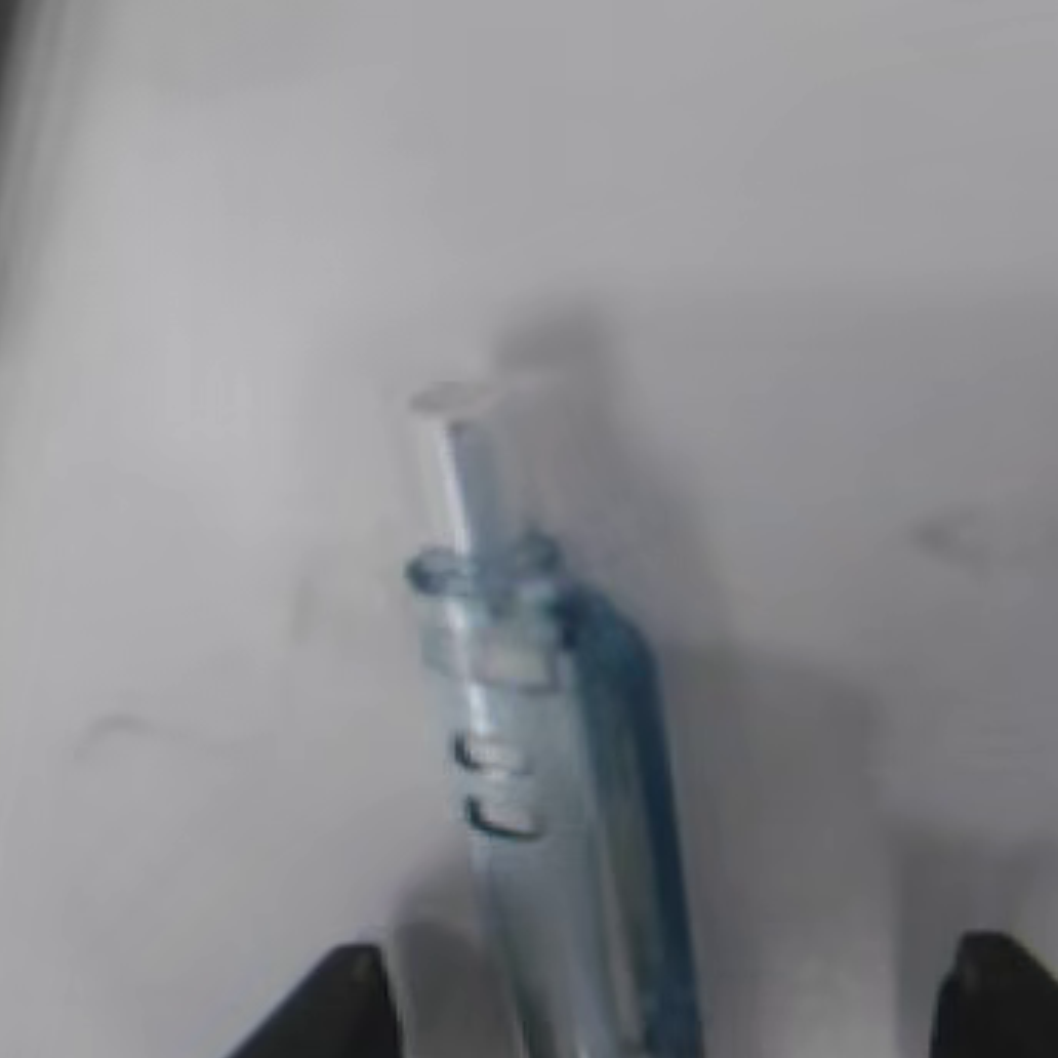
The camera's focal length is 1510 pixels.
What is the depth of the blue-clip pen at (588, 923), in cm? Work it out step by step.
Physical span ≈ 1.5 cm
Opposite edges: (494, 944), (684, 903)
Span in the image = √((684 - 494)² + (944 - 903)²) = 194 px
Distance = focal length · physical span / span in the image = 1510 · 1.5 / 194 = 11.7 cm
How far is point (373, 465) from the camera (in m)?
0.103
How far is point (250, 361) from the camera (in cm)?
10.1
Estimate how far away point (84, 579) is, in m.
0.107
